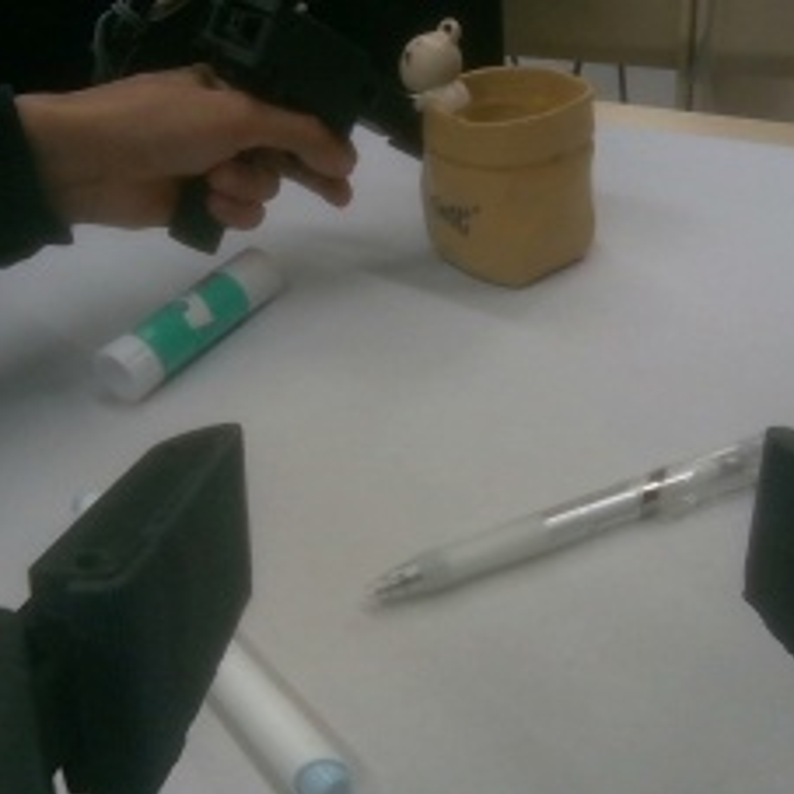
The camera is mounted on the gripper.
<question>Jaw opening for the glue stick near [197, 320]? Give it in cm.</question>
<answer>2.6 cm</answer>
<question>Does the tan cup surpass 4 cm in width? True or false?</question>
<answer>True</answer>
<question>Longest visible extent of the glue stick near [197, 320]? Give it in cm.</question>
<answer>9.7 cm</answer>
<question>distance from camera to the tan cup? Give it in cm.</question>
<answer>31.8 cm</answer>
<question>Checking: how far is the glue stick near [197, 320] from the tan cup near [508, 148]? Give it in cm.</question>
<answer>15.3 cm</answer>
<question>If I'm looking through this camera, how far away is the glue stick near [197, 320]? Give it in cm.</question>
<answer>33.5 cm</answer>
